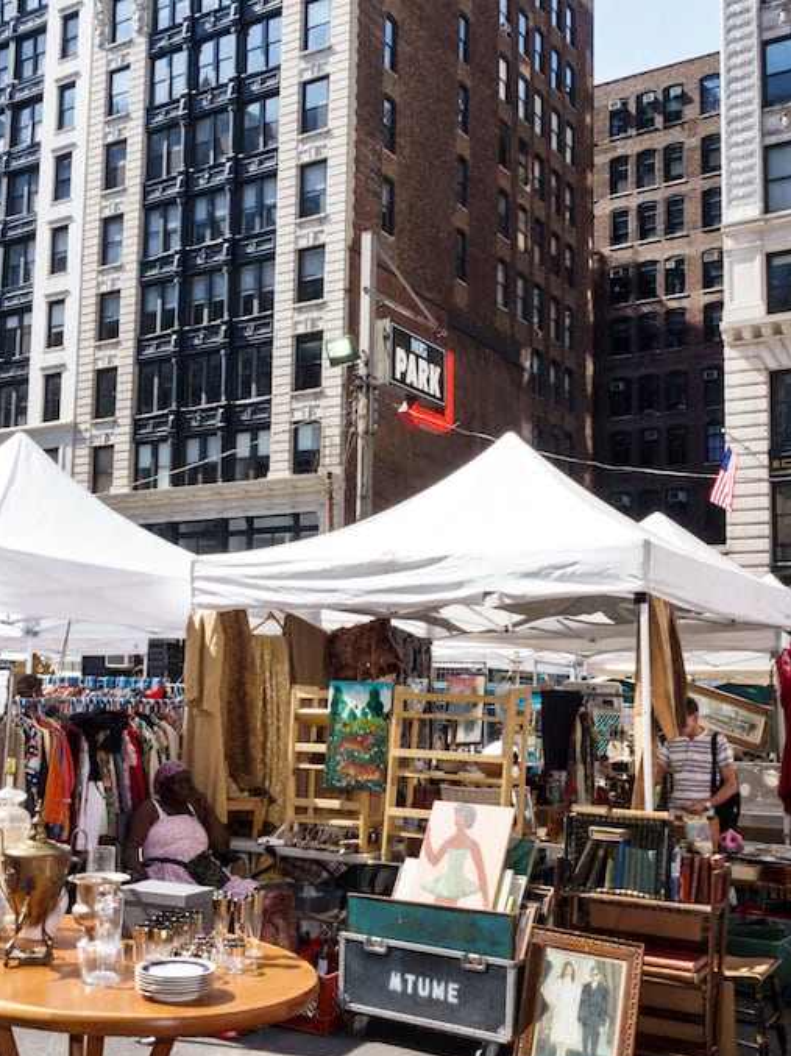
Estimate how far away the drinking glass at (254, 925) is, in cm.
516.8
